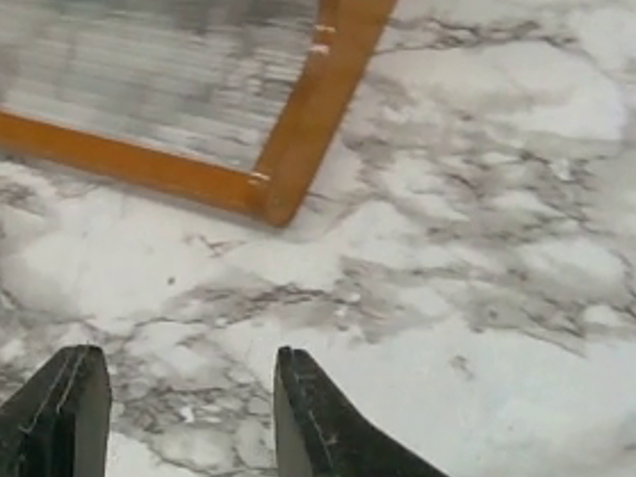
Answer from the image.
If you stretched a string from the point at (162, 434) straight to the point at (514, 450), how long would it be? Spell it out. Sixteen centimetres.
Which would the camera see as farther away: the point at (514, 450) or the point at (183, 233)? The point at (183, 233).
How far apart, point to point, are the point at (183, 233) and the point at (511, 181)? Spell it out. Sixteen centimetres.
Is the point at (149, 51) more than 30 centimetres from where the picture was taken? Yes.
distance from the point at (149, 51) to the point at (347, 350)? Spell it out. Twenty-three centimetres.
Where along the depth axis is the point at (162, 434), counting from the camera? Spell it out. Forty-one centimetres.
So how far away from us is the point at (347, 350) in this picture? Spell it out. Forty-one centimetres.
